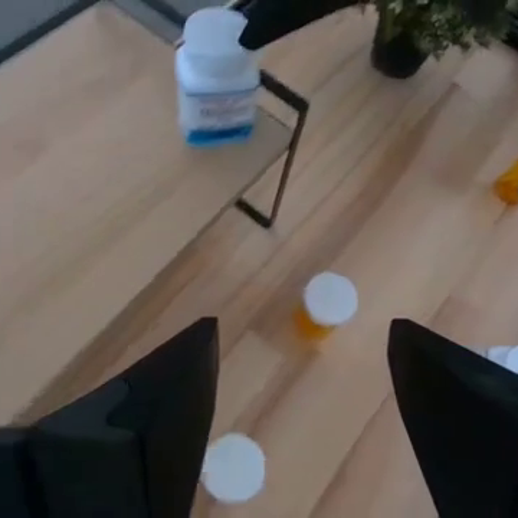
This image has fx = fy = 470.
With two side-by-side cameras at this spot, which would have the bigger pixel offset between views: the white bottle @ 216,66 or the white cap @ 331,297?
the white bottle
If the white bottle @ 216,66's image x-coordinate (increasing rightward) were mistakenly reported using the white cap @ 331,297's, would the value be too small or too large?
too large
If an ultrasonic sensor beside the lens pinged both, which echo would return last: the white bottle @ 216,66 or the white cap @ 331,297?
the white cap
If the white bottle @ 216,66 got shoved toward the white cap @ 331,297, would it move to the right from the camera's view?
yes
